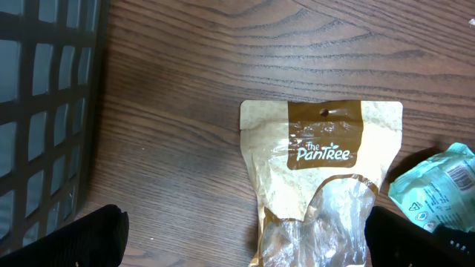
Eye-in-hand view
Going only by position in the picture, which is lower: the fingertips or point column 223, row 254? point column 223, row 254
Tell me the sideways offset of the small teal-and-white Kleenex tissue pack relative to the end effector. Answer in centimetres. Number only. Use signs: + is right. +18.7
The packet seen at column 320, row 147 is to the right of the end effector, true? yes
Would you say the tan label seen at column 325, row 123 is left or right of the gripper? right
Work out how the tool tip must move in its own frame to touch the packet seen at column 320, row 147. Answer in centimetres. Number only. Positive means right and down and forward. +7.5, +3.5, +12.0
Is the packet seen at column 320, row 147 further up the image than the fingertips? yes
